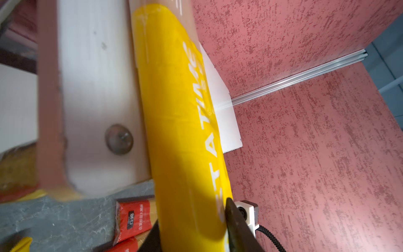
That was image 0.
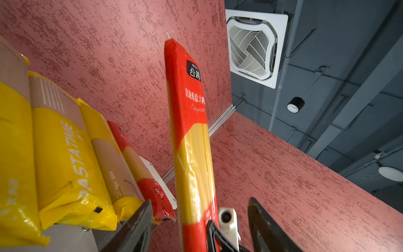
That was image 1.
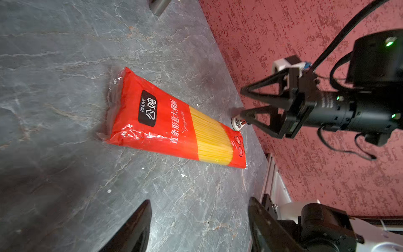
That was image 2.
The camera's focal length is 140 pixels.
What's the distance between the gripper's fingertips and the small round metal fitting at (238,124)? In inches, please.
12.9in

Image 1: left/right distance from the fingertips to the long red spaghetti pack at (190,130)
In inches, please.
Left by 0.4in

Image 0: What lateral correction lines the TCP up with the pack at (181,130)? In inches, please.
Left by 0.3in

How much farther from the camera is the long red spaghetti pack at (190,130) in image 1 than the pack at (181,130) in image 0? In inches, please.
4.0in

